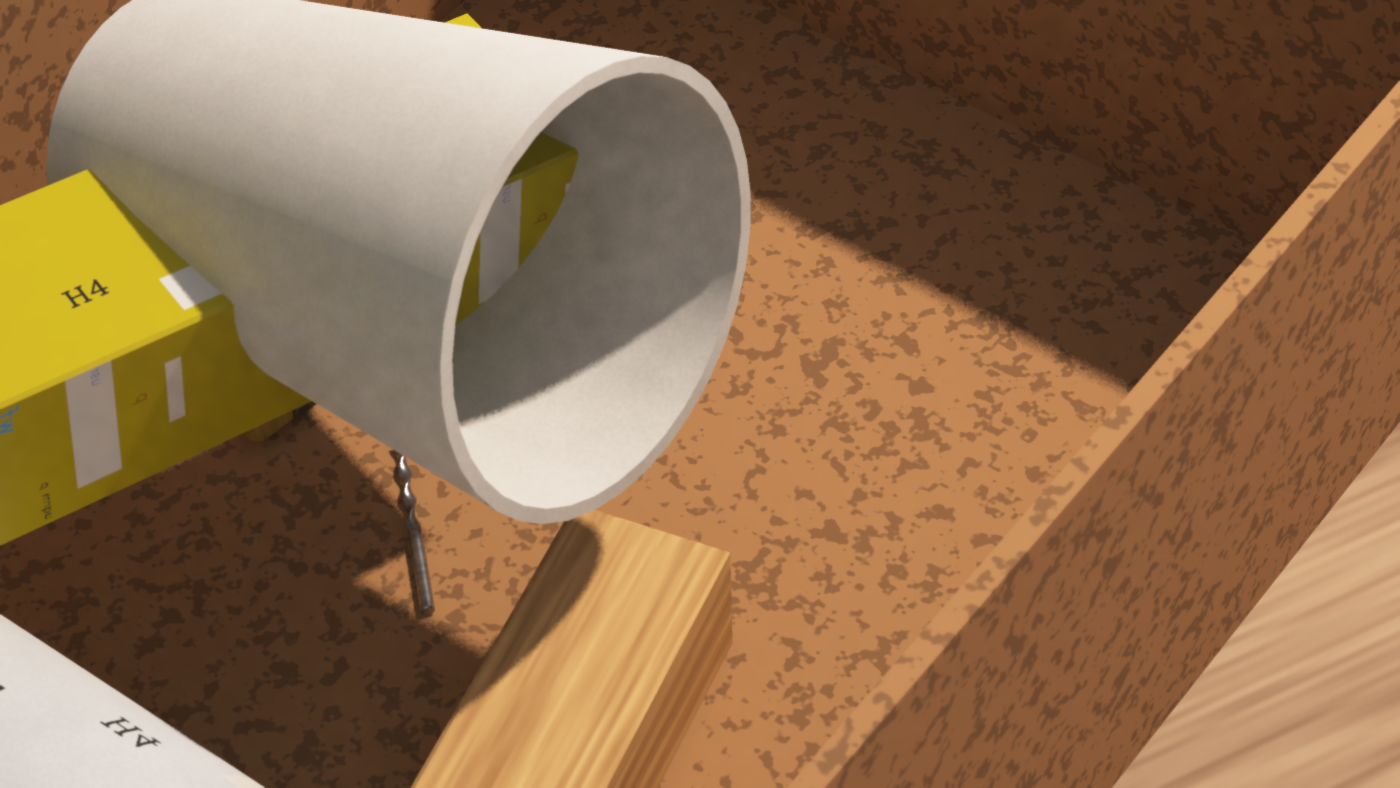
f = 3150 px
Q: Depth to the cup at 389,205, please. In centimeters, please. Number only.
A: 54.5
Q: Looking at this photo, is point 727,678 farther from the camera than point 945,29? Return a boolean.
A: false
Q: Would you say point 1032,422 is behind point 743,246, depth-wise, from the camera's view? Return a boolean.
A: true
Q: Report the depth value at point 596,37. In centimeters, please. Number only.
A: 77.9
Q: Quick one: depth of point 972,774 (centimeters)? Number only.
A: 55.1
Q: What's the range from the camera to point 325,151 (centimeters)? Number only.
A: 55.8
